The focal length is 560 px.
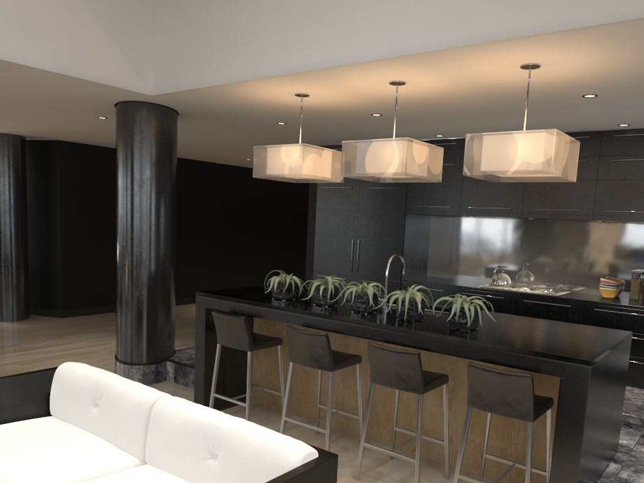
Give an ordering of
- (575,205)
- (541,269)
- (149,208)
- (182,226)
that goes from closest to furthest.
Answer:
(149,208) → (575,205) → (541,269) → (182,226)

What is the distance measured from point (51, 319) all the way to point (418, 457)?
7060 mm

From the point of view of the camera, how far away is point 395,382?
348 cm

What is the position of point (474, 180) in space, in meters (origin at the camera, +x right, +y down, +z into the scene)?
(1.74, -0.69, 6.51)

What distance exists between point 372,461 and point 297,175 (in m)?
2.23

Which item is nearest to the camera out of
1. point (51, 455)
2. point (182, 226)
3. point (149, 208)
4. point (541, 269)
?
point (51, 455)

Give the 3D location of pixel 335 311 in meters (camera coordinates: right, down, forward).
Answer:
(0.10, 0.51, 4.05)

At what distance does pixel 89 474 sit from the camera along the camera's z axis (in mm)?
2519

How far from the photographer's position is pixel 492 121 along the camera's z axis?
5.51m

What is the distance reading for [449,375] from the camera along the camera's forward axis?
12.9 ft

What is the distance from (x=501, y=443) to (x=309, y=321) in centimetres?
156

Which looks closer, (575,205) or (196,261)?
(575,205)

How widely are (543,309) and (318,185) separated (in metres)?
3.41

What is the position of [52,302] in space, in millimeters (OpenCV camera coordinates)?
(-4256, 959, 8807)

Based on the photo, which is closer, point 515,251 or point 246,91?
point 246,91

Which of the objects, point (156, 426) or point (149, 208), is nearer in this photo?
point (156, 426)

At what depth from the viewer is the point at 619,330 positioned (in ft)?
12.4

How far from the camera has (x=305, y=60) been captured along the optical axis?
402 centimetres

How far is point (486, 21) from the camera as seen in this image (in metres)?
3.23

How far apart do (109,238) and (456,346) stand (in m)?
7.50

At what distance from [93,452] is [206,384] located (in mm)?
1969

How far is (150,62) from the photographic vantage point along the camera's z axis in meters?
5.07

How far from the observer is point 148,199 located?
214 inches
